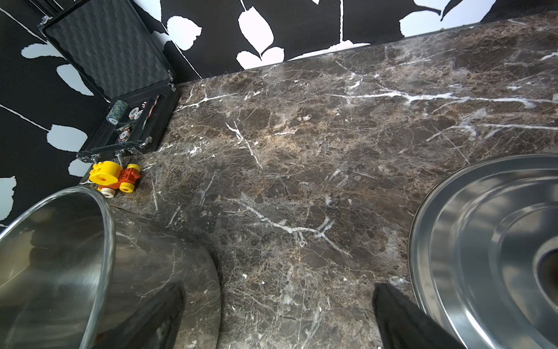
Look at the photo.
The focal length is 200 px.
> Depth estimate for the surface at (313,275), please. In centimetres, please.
25.4 cm
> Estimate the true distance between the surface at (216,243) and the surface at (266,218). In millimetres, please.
93 mm
